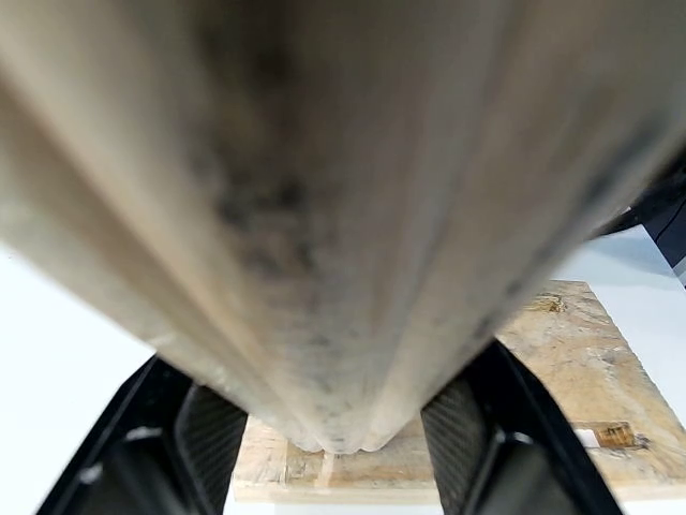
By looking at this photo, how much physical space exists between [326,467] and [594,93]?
11.6cm

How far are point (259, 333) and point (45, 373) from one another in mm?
200

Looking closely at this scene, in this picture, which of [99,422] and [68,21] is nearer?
[68,21]

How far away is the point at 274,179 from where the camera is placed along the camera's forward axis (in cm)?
3.4

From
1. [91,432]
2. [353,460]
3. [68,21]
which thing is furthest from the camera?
[353,460]

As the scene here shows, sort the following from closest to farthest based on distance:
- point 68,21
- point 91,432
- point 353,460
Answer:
point 68,21 < point 91,432 < point 353,460

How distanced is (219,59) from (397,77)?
0.61 inches

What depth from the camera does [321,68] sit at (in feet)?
0.09

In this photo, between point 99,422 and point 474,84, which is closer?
point 474,84

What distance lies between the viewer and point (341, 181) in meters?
0.03

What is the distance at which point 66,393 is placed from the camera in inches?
6.73

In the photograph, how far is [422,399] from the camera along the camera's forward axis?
73mm

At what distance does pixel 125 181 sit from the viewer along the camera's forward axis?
0.117 ft

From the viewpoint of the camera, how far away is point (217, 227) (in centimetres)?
3.8

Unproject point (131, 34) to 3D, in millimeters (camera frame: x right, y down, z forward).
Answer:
(-18, -21, 28)

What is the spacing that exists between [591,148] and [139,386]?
3.11 inches

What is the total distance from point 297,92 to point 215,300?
0.098 feet

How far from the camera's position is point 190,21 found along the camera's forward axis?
2.7 centimetres

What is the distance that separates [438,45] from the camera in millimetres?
28

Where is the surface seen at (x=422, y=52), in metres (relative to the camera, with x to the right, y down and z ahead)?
(0.007, -0.019, 0.028)

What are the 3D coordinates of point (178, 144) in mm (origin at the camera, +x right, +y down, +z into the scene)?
(-17, -13, 32)

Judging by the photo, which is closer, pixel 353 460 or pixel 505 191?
pixel 505 191
